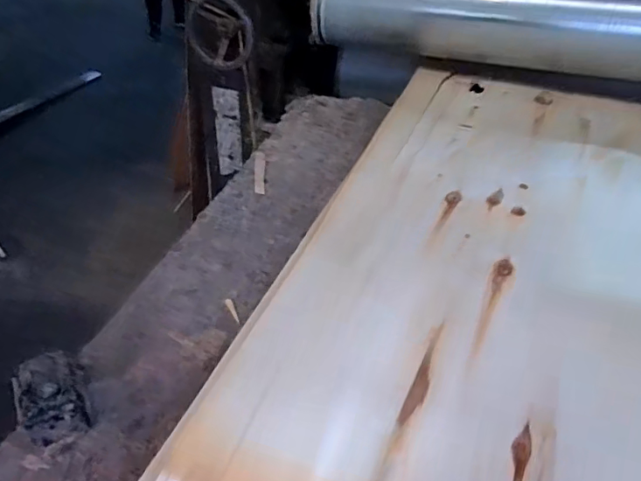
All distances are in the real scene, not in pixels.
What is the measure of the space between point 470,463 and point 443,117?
2.661ft

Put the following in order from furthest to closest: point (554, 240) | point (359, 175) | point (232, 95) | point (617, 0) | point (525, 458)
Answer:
point (232, 95) → point (617, 0) → point (359, 175) → point (554, 240) → point (525, 458)

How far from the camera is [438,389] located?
560mm

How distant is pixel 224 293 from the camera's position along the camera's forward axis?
836 millimetres

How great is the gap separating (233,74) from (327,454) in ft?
3.140

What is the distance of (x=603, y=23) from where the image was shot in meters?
1.088

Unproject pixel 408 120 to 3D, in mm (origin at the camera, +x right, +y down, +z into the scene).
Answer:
(178, -248, 1106)

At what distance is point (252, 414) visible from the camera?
0.539m

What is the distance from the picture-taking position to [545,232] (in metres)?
0.836

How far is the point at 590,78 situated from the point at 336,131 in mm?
560

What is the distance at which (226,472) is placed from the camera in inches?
19.52

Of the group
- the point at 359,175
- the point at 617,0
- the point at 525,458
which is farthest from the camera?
the point at 617,0

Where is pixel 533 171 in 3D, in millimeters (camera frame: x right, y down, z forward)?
(379, -121, 978)

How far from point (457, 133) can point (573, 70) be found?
0.342 meters

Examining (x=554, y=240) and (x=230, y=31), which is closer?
(x=554, y=240)

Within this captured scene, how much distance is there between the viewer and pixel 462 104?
1196mm

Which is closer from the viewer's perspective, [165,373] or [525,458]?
[525,458]

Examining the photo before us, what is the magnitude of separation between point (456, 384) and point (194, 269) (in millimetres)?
484

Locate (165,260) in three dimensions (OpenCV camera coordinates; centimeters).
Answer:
(-27.5, 3.5, 87.5)

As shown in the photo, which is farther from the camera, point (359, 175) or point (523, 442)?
point (359, 175)

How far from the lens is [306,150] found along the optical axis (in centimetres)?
116.3

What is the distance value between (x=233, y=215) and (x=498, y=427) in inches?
24.64

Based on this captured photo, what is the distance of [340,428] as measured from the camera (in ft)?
1.715
